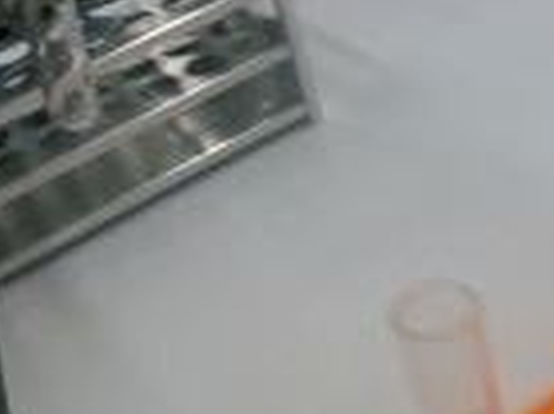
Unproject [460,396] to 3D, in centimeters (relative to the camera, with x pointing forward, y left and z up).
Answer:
(14.4, -3.2, -3.2)

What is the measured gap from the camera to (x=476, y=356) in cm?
14.1

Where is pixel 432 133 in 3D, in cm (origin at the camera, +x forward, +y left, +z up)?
(38.4, -7.0, 3.2)

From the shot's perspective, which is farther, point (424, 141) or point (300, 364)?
point (424, 141)

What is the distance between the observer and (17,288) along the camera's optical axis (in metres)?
0.371

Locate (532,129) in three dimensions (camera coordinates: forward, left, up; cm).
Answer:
(36.8, -11.0, 3.3)

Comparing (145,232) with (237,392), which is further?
(145,232)

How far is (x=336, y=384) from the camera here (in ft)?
0.938

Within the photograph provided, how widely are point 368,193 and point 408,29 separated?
13.5 centimetres

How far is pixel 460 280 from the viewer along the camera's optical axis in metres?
0.308

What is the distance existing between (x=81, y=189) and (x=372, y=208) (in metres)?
0.125

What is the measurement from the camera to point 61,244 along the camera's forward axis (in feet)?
1.266

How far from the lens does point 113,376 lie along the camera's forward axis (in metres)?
0.317

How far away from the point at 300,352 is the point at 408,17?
9.26 inches

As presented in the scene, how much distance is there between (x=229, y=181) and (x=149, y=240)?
46 millimetres

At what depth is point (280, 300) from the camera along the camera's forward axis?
1.068 ft

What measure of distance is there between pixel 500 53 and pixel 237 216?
0.156 m

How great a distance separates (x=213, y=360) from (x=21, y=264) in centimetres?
11.5

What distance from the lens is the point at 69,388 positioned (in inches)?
12.52

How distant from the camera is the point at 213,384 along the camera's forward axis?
30.1 cm
